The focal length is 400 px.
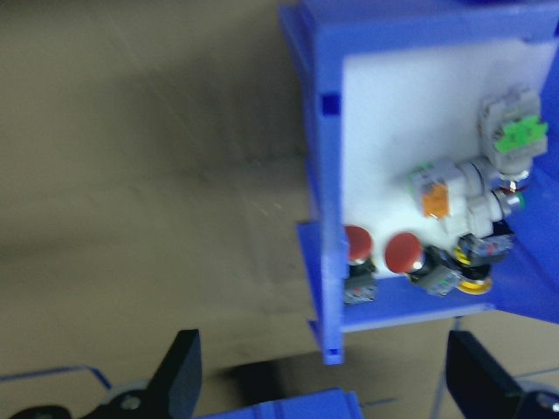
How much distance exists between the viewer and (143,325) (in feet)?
1.233

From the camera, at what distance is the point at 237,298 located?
0.376 metres

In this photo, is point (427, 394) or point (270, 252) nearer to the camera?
point (270, 252)

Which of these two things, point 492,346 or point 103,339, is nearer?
point 103,339

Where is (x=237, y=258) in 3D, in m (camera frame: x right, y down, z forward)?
(-0.040, 0.042, 0.350)

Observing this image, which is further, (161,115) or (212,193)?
(212,193)

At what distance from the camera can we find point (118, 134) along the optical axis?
27.4cm

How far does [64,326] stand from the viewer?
362 mm

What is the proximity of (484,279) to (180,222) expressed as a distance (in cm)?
26.1

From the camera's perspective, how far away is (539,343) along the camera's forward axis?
0.493 meters

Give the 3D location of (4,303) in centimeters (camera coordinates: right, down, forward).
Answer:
(-23.4, 7.9, 33.8)

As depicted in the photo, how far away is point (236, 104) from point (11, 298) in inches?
9.92

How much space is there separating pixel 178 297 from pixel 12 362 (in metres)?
0.174

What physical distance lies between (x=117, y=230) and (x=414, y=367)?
1.223 ft

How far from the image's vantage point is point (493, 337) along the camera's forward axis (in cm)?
47.5

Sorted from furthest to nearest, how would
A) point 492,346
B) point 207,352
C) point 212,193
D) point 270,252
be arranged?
1. point 492,346
2. point 207,352
3. point 270,252
4. point 212,193

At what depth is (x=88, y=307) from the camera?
35.5 cm

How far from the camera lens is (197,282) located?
0.358 metres

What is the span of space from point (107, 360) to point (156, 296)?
0.099m

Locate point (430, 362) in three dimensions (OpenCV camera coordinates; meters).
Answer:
(0.175, 0.183, 0.482)

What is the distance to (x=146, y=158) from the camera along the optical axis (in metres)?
0.287

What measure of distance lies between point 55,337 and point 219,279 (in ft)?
0.529

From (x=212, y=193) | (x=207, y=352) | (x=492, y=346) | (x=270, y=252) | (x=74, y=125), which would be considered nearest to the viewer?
(x=74, y=125)
